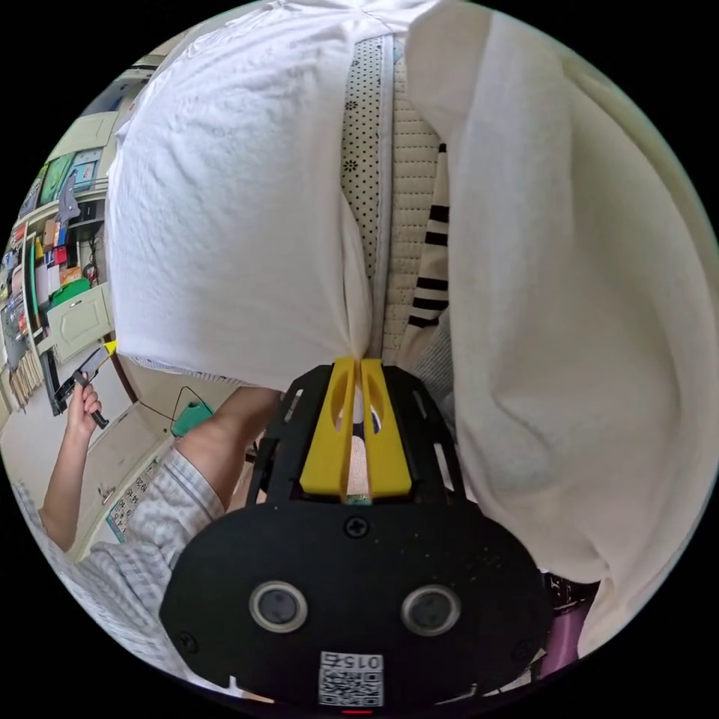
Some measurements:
What's the depth to pixel (278, 225)?
A: 0.30 m
B: 0.14 m
Answer: B
In terms of distance from the camera, does pixel (413, 291) exceed pixel (326, 188)?
A: No
B: Yes
Answer: B
how far is pixel (230, 282) from pixel (381, 172) in real life
A: 0.32 m
B: 0.16 m
Answer: B
Along the viewing direction, how far away is pixel (189, 311)?
A: 0.09 m
B: 0.20 m
C: 0.43 m
Answer: B
Verify: pixel (230, 282) has smaller depth from the camera than pixel (381, 172).
A: Yes
B: No
Answer: B
How far into the scene is pixel (233, 296), counting from the camera?
A: 0.31 m
B: 0.18 m
C: 0.51 m
D: 0.85 m
Answer: B
Calculate the distance from pixel (233, 296) to pixel (413, 291).
A: 0.10 m
B: 0.29 m
C: 0.17 m
D: 0.49 m
Answer: C
